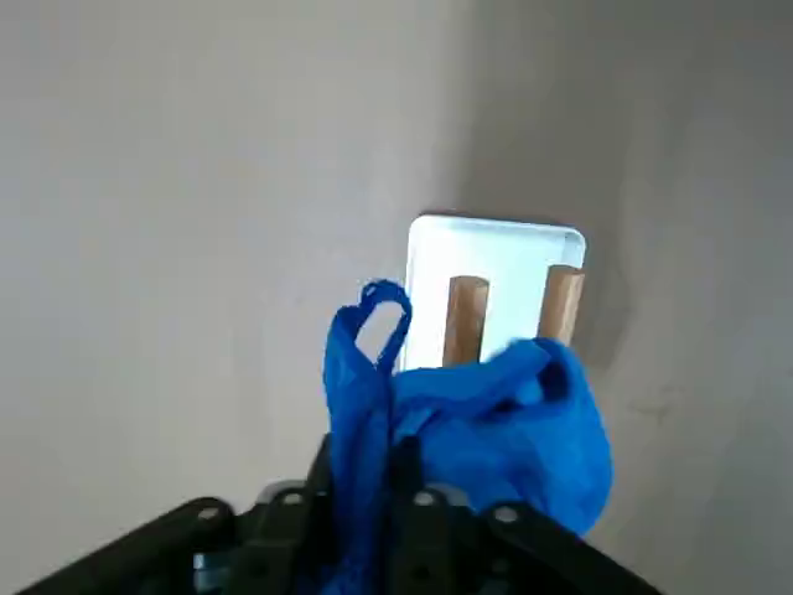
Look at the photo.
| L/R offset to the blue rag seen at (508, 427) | right: 4.2 centimetres |
